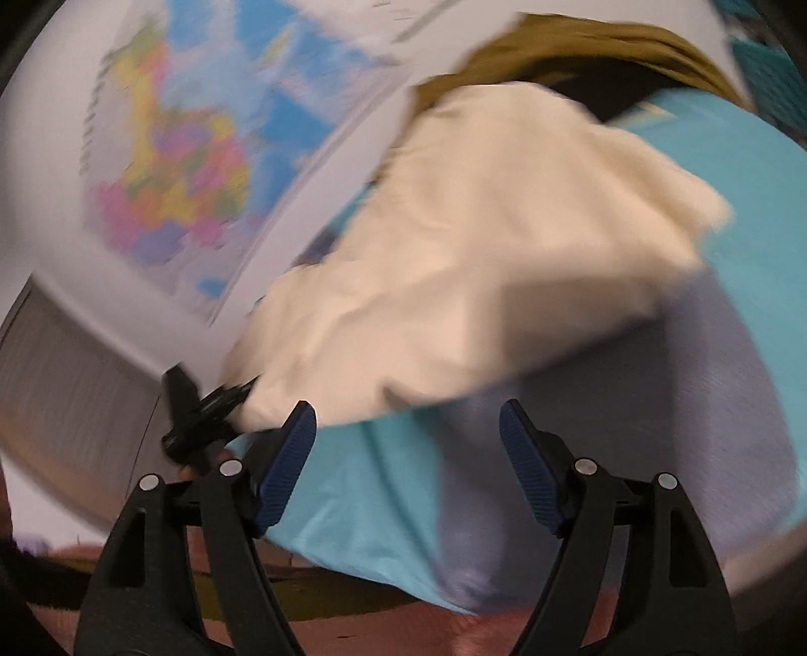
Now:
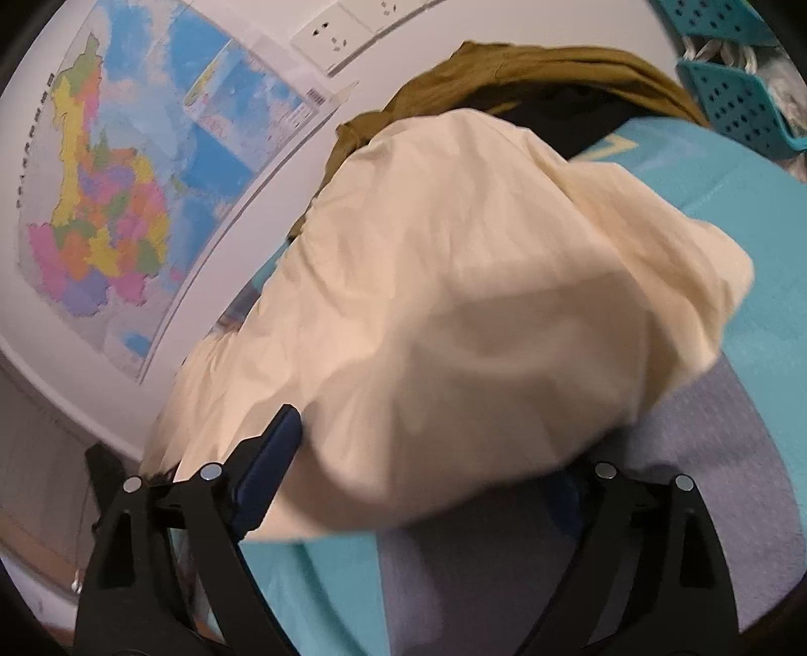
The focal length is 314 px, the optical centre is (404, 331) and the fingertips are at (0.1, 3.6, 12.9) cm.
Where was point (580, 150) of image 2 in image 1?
[619, 114]
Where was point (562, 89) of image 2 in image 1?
[608, 62]
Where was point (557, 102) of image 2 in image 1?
[602, 72]
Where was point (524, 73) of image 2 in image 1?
[576, 47]
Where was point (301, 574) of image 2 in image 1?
[367, 452]
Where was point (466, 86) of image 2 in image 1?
[527, 55]
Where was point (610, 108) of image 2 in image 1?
[646, 78]
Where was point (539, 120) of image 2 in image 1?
[587, 87]
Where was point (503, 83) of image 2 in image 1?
[559, 55]
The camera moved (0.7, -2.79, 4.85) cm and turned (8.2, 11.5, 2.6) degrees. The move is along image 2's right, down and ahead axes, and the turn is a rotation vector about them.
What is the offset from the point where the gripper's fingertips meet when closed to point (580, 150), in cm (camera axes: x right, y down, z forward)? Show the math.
Match in image 1: (619, 114)
Lens distortion: too large to triangulate
Depth ≈ 17.1 cm
Right of the camera ≈ 12.6 cm
Down from the camera ≈ -12.9 cm
Offset = (right, down, depth) - fingertips = (12.6, -12.9, 17.1) - (0.1, 3.6, 12.9) = (12.5, -16.5, 4.2) cm
Is that point where the fingertips would close? no
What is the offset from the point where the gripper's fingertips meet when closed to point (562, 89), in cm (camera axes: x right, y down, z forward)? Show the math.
Match in image 1: (608, 62)
Lens distortion: too large to triangulate
Depth ≈ 17.3 cm
Right of the camera ≈ 12.8 cm
Down from the camera ≈ -19.6 cm
Offset = (right, down, depth) - fingertips = (12.8, -19.6, 17.3) - (0.1, 3.6, 12.9) = (12.7, -23.2, 4.4) cm
Is that point where the fingertips would close? no
